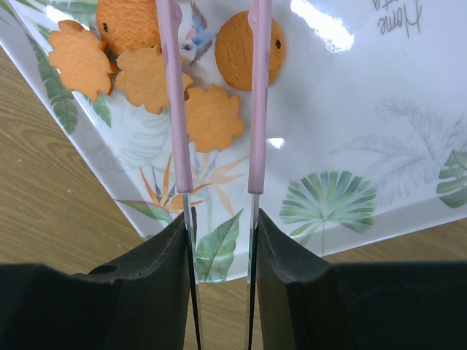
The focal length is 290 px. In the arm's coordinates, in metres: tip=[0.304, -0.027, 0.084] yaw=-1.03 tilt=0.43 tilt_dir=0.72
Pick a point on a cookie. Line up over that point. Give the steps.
Cookie: at (234, 41)
Where the gripper would land: (234, 164)
Gap right in the image ≈ 0.002 m
Gap up in the image ≈ 0.081 m
Image right, in the arm's axes = (cos(yaw), sin(yaw)) = (cos(-1.03), sin(-1.03)) = (0.515, -0.857)
Image up, in the arm's axes = (-sin(yaw), cos(yaw)) = (0.857, 0.515)
Move = gap right × image right + gap up × image up = 0.002 × (0.515, -0.857) + 0.081 × (0.857, 0.515) = (0.070, 0.040) m
Goal = tip + move = (0.304, -0.027) + (0.070, 0.040) = (0.374, 0.013) m
Length of the move = √(0.070² + 0.040²) = 0.081 m
Lined up before moving (within 0.02 m)? 0.081 ≥ 0.02, so no
